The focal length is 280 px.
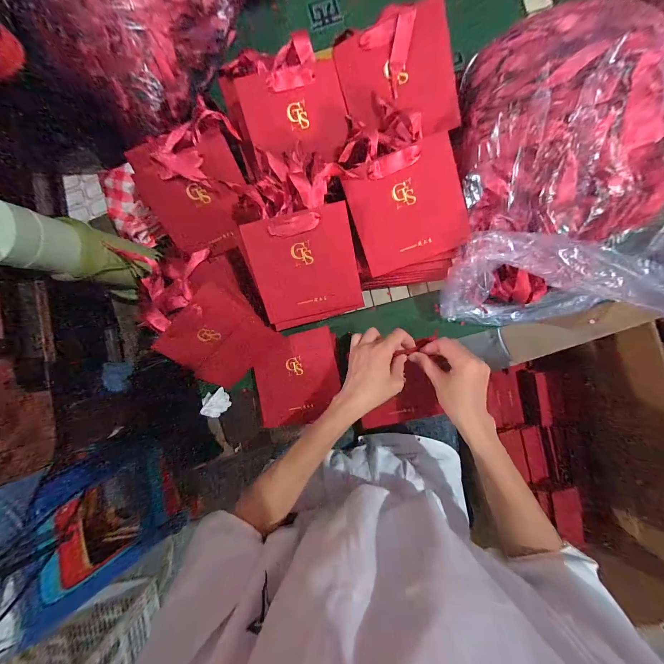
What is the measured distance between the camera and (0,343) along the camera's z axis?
1.066ft

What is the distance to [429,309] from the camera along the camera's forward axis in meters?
0.471

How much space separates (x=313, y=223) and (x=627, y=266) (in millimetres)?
362

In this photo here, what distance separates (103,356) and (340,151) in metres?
0.505

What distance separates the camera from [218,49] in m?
0.491

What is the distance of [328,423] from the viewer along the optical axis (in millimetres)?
358

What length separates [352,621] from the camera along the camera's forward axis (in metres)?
0.223

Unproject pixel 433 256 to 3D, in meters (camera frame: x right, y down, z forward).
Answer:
(0.140, -0.105, 0.390)

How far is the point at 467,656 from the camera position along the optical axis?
20.8 centimetres

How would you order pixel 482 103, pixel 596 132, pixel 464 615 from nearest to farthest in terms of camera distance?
1. pixel 464 615
2. pixel 596 132
3. pixel 482 103

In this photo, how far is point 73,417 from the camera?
0.410 meters

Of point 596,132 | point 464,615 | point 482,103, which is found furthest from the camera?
point 482,103

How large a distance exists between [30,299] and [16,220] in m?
0.108

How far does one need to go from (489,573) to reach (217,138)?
630 millimetres

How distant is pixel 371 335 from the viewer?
1.351 ft

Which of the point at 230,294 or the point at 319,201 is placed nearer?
the point at 319,201

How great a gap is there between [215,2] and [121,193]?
345 mm

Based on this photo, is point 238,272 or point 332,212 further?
point 238,272

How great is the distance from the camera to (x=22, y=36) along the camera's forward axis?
15.67 inches

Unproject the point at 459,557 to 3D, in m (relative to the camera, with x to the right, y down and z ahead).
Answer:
(0.137, 0.242, 0.303)

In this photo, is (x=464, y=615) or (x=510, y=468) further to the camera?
(x=510, y=468)

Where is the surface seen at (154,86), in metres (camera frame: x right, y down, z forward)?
(-0.256, -0.353, 0.406)

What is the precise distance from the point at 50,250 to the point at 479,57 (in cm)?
61.3
